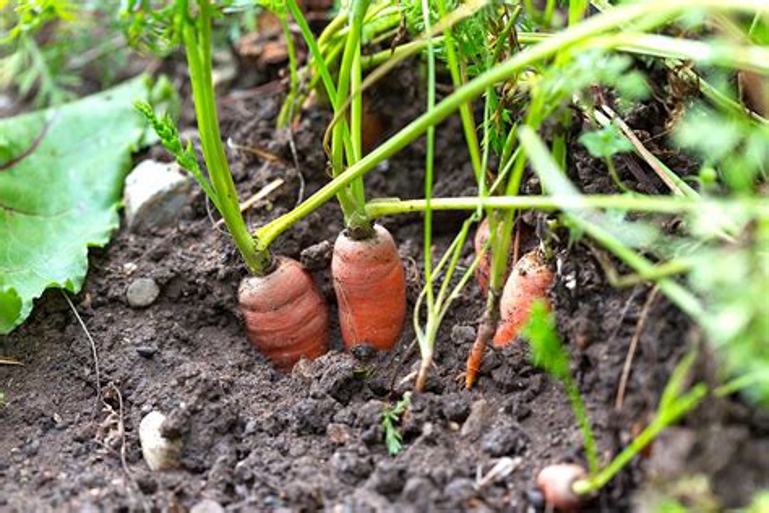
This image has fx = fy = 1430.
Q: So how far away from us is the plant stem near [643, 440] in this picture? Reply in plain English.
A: 0.524 metres from the camera.
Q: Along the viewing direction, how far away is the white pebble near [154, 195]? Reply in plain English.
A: Roughly 0.741 metres from the viewpoint.
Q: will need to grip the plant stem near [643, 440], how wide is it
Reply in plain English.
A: Looks like 0.005 metres.
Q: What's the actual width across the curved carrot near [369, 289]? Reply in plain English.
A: My estimate is 0.032 metres.
